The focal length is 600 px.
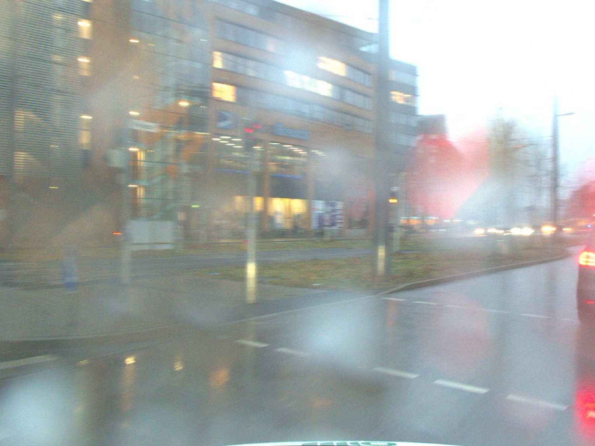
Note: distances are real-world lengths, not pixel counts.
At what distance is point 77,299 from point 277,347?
8.66 feet

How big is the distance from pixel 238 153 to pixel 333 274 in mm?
6504

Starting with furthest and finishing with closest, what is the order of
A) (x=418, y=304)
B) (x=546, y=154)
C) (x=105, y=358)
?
(x=546, y=154) > (x=418, y=304) > (x=105, y=358)

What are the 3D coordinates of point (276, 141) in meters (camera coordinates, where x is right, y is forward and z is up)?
(-2.39, 68.87, 8.91)

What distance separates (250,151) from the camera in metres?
10.7

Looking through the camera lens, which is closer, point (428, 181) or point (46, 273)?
point (46, 273)

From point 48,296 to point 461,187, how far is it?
241ft

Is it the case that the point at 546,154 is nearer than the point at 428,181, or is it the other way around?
the point at 546,154

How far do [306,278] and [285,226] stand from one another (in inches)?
2186

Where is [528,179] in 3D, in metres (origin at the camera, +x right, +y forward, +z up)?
(12.81, 32.82, 2.29)

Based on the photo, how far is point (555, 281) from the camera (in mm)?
8366

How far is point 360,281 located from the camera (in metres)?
13.6

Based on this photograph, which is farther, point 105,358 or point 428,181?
point 428,181

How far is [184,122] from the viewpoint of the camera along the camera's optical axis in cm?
1391

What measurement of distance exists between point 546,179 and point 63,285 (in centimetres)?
2997

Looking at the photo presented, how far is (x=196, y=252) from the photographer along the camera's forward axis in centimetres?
2907

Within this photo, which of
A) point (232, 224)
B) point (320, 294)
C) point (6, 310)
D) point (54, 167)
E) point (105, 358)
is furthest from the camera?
point (232, 224)

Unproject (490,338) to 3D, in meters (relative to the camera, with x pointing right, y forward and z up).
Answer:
(2.63, 8.10, -1.49)

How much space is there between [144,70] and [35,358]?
7.62m

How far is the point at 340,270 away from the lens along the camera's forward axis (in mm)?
17772

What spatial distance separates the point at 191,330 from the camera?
26.5 feet

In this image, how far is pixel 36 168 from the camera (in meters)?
45.4

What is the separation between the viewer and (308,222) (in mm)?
73442
